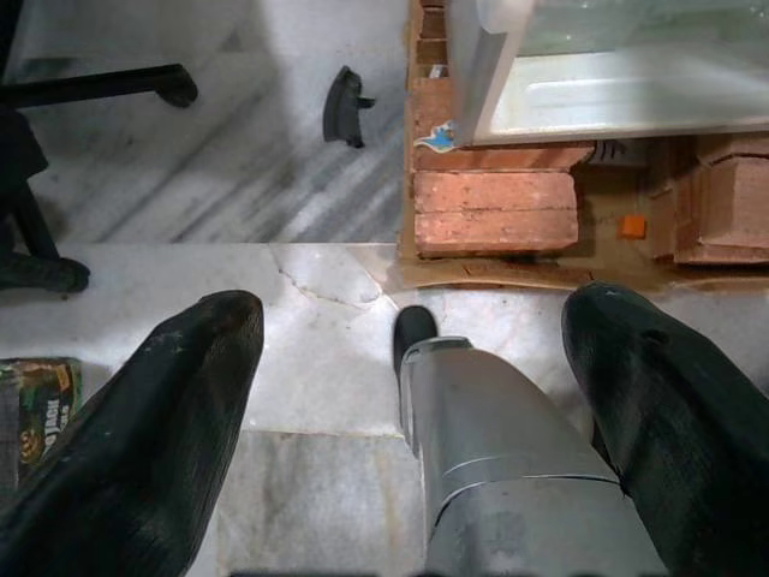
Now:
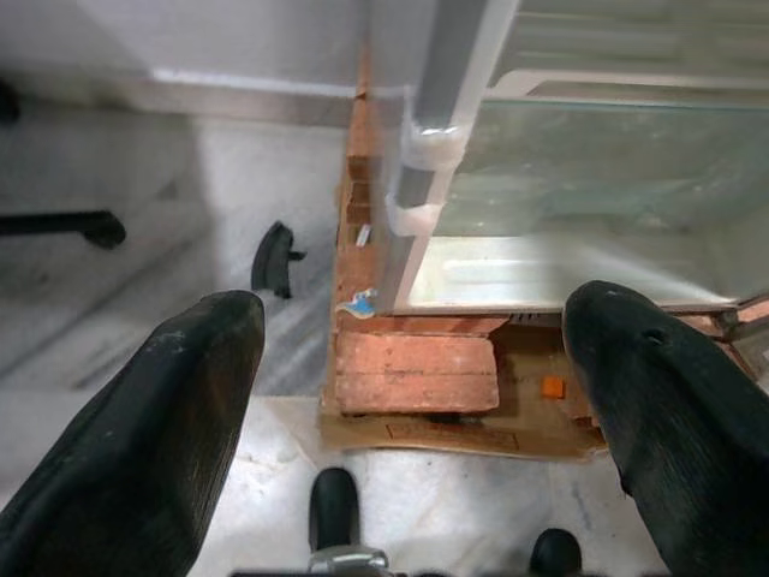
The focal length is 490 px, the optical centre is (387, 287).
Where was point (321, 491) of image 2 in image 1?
[403, 325]
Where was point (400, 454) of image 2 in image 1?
[476, 294]
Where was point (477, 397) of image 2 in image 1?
[556, 232]
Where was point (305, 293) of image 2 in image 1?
[377, 141]
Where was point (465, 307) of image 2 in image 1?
[550, 132]
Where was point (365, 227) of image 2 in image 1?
[436, 67]
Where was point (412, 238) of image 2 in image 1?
[503, 38]
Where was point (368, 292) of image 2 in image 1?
[446, 126]
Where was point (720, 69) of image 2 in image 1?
out of view
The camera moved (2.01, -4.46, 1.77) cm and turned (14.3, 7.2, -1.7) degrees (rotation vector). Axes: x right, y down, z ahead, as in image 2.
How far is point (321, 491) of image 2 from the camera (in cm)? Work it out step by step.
Same point in image 1: (403, 325)
Lens distortion: small
Corrected for the turn = (403, 325) rotated by (-14.3, -7.2, 1.7) degrees = (337, 453)
Disparity in y = 453 − 491 = -38 px
Pixels from centre = 453 − 287 = 166 px
Depth = (focal length × move down − pixels from centre × move ahead) / disparity = (490 × (-4.46) − 166 × 1.77) / (-38) = (-2185.4 − 293.82) / (-38) = -2479.22 / (-38) = 65.2 cm
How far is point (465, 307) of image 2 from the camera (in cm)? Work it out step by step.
Same point in image 1: (550, 132)
Lens distortion: small
Corrected for the turn = (550, 132) rotated by (-14.3, -7.2, 1.7) degrees = (481, 266)
Disparity in y = 266 − 307 = -41 px
Pixels from centre = 266 − 287 = -21 px
Depth = (focal length × move down − pixels from centre × move ahead) / disparity = (490 × (-4.46) − (-21) × 1.77) / (-41) = (-2185.4 − (-37.17)) / (-41) = -2148.23 / (-41) = 52.4 cm
